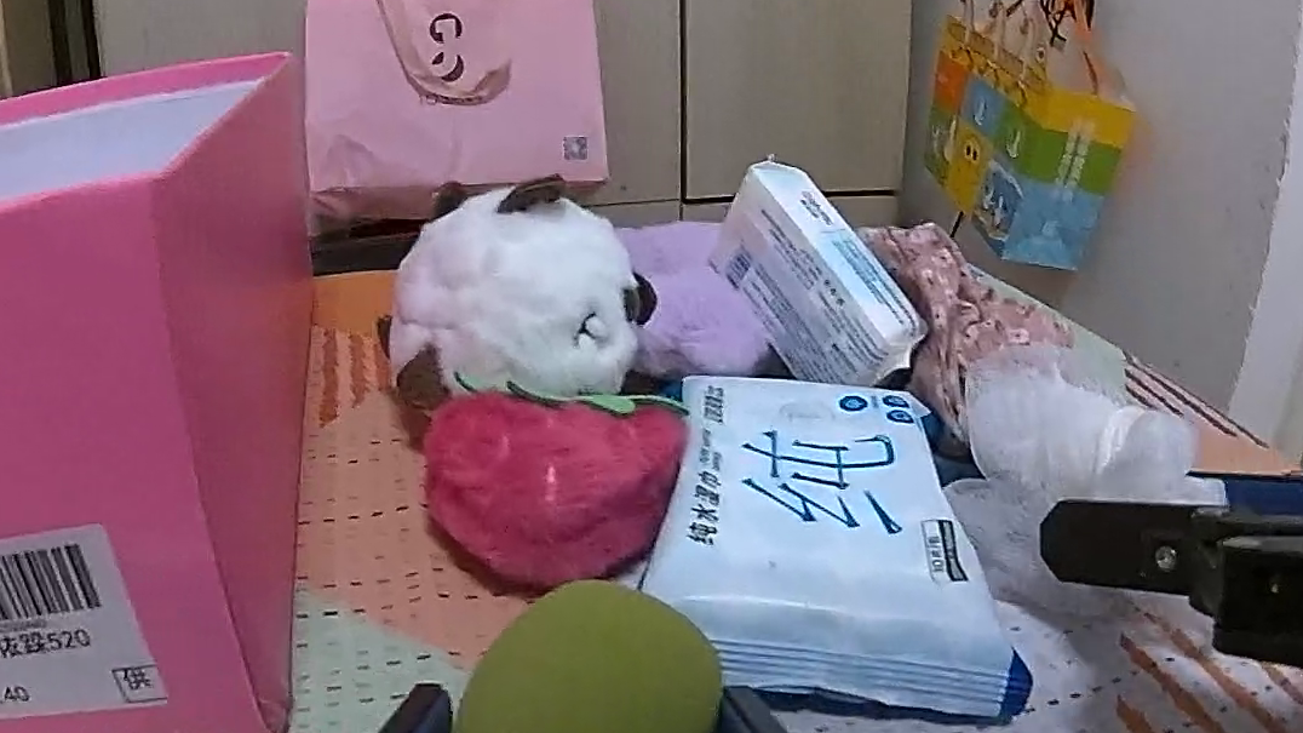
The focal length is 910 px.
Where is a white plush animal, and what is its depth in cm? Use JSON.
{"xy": [520, 285], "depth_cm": 23.3}
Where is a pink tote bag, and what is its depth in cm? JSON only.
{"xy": [459, 78], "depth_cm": 87.9}
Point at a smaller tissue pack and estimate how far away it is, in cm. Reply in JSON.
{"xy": [837, 318], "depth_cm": 26.2}
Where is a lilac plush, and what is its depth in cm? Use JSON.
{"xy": [701, 328], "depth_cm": 28.7}
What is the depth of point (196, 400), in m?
0.131
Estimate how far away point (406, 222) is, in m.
0.943
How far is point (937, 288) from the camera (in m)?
0.249
